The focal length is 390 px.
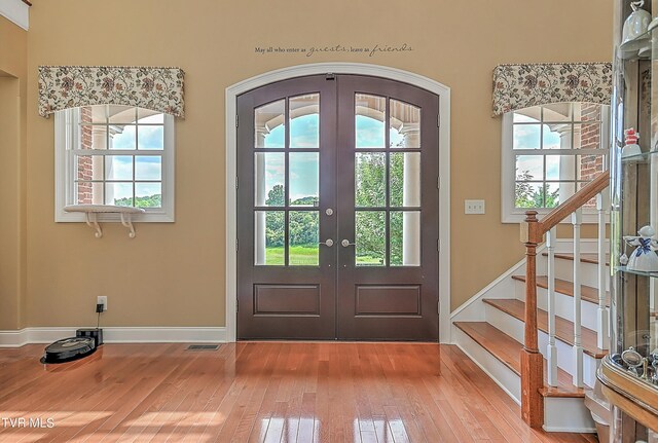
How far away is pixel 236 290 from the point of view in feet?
11.6

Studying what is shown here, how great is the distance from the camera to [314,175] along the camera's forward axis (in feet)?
11.6

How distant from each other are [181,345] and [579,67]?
4.16m

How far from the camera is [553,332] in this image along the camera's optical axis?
2.14m

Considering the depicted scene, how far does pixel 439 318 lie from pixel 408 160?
143cm

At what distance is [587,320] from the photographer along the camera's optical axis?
2432 mm

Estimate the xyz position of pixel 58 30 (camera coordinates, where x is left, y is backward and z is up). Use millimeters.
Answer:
(2405, -3488, 1697)

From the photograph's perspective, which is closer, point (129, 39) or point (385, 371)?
point (385, 371)

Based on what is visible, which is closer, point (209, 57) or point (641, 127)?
point (641, 127)

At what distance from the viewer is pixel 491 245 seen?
11.5ft

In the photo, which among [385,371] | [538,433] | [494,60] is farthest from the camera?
[494,60]

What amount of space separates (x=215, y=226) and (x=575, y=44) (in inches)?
140

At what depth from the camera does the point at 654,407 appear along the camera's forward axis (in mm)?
1221

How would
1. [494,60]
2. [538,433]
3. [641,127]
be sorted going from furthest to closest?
1. [494,60]
2. [538,433]
3. [641,127]

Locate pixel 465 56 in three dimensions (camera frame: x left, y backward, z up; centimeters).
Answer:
(-121, -349, 147)

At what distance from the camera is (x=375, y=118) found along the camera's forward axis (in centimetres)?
353

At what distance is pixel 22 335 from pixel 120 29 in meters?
2.84

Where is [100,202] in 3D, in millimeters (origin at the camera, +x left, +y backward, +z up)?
(2072, -3561, 168)

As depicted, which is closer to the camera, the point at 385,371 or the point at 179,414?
the point at 179,414

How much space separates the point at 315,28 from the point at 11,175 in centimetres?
294

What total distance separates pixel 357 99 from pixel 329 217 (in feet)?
3.58

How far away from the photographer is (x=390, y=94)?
3.51m

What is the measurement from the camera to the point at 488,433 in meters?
2.02
